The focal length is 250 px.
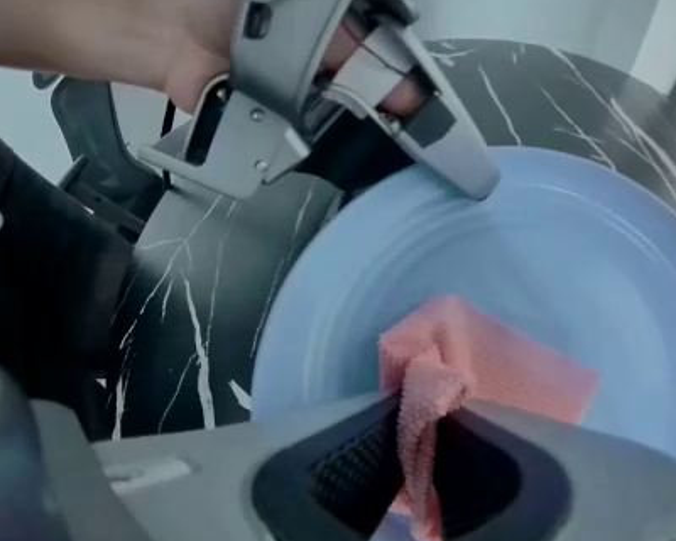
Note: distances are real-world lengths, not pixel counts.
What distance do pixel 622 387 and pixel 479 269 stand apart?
10.1cm

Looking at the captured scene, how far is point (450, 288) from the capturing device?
123 millimetres

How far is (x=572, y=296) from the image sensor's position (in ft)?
0.314

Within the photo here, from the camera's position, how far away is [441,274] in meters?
0.128

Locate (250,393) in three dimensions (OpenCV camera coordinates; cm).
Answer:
(-5.2, 6.8, 14.2)

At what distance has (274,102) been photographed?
0.286 feet

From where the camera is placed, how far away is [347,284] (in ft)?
0.434

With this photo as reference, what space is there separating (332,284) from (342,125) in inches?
3.12

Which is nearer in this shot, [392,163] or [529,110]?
[392,163]

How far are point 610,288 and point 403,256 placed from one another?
0.121m

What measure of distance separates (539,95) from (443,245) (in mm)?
245

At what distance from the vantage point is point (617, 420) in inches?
2.51

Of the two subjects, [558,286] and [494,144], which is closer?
[558,286]

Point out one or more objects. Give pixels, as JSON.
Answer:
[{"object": "pink cloth", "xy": [474, 364]}]

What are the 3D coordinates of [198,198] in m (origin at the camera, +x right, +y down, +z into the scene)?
(-0.140, -0.068, 0.249)

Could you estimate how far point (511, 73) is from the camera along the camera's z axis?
220 millimetres

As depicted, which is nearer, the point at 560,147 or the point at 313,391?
the point at 313,391

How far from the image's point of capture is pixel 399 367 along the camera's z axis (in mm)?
110
